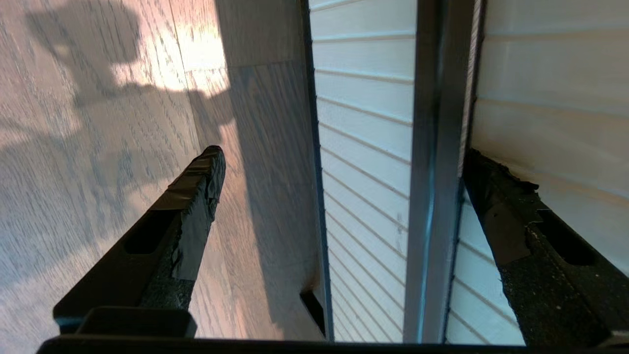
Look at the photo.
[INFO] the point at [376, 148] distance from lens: 18.3 centimetres.
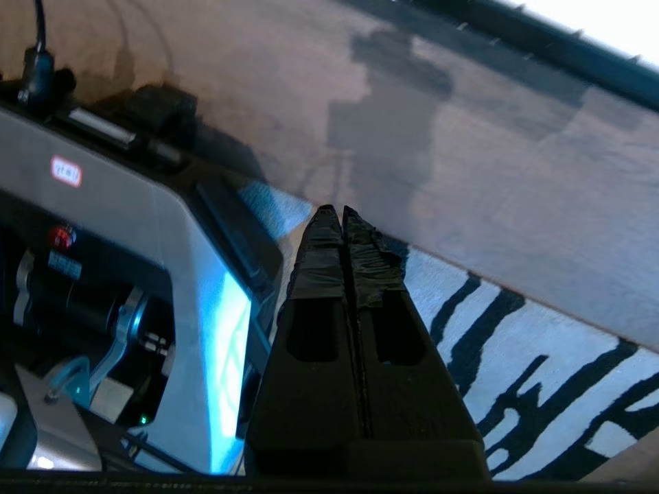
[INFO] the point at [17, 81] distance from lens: 43.5 centimetres.
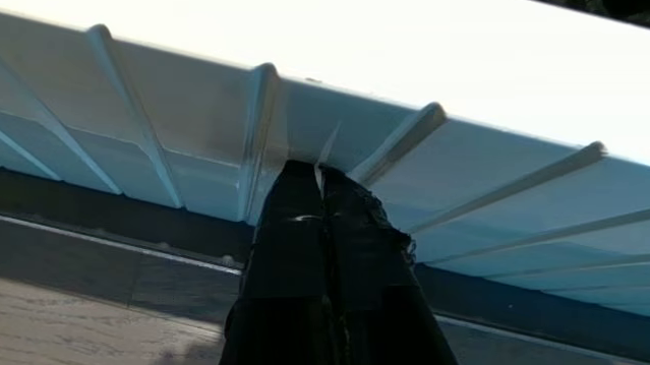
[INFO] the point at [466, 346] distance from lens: 50.0 centimetres.
